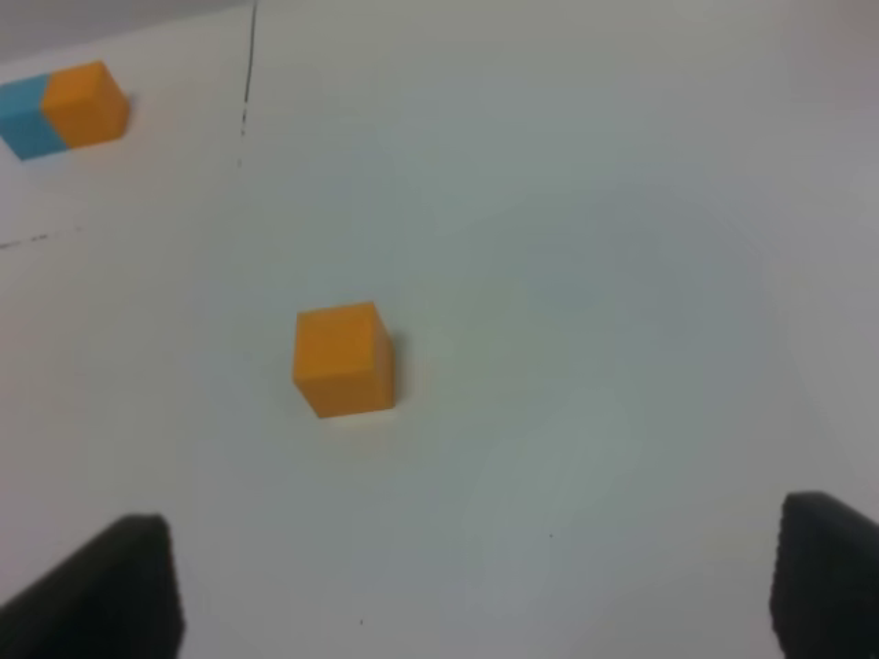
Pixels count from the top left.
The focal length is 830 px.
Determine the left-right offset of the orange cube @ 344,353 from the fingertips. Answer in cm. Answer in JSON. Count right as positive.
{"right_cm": -3.7}
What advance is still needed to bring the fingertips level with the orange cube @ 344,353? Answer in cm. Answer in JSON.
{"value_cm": 21.9}
